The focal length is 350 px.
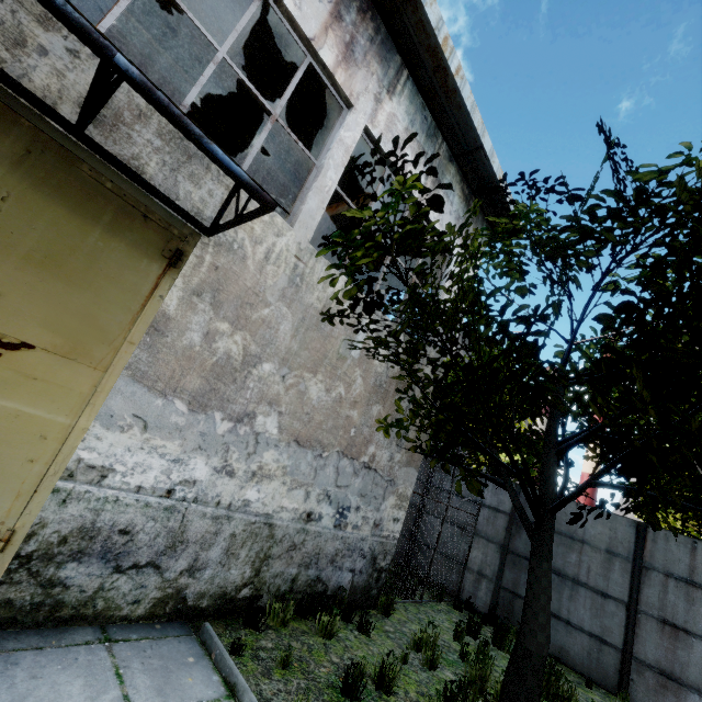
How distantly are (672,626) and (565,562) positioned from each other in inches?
83.6

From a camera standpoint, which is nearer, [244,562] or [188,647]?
[188,647]

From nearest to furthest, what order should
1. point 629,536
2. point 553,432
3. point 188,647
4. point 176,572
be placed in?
point 188,647 → point 176,572 → point 553,432 → point 629,536

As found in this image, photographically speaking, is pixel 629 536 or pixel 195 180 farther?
pixel 629 536

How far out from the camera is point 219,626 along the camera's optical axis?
4625mm

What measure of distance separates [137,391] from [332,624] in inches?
181

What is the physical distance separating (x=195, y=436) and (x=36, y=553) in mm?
1743

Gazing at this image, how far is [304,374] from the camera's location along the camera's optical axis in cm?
560

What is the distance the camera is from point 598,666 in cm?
802

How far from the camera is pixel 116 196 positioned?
3.68 meters

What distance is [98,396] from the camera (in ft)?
12.0

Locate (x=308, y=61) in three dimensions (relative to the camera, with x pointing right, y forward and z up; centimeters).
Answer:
(-66, 551, 454)

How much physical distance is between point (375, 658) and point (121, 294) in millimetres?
6224

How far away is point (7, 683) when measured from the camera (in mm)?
2803

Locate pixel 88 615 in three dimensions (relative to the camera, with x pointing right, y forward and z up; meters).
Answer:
(-2.80, 3.74, -2.82)

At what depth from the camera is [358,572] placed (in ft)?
22.3

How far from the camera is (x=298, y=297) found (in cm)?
544

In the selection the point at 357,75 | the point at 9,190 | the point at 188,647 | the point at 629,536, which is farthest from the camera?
the point at 629,536

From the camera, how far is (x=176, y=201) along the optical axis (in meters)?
4.12

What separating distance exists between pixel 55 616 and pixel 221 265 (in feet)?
13.5

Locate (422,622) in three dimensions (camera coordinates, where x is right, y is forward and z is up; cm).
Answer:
(155, 758, -586)

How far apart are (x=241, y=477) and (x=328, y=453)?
1617 millimetres

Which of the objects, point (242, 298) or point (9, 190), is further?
point (242, 298)
